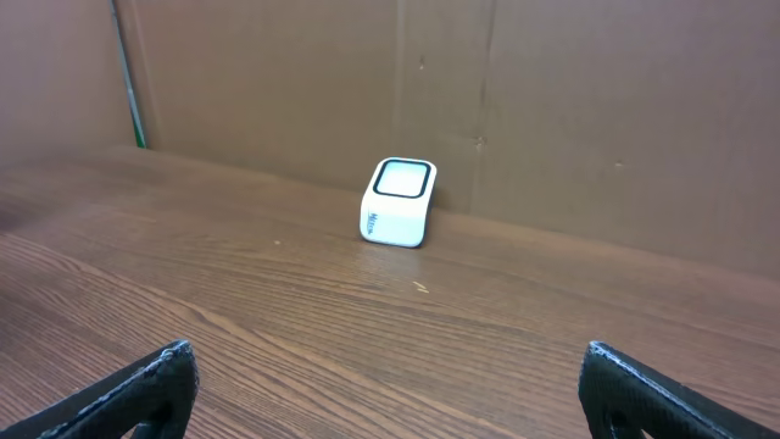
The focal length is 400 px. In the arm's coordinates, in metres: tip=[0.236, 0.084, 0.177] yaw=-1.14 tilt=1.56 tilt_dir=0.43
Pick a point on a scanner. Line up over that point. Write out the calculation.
Scanner: at (399, 203)
Spot straight below the gripper: below the image
Error right in the image ≈ 0.020 m
Error up in the image ≈ 0.415 m
Image right, in the arm's axes = (cos(yaw), sin(yaw)) = (cos(-1.14), sin(-1.14)) = (0.418, -0.909)
Image up, in the arm's axes = (-sin(yaw), cos(yaw)) = (0.909, 0.418)
Move = error right × image right + error up × image up = 0.020 × (0.418, -0.909) + 0.415 × (0.909, 0.418) = (0.386, 0.155) m
New position = tip + move = (0.236, 0.084) + (0.386, 0.155) = (0.622, 0.239) m
Distance to move = √(0.386² + 0.155²) = 0.416 m
Already lined up (within 0.02 m)? 0.416 ≥ 0.02, so no
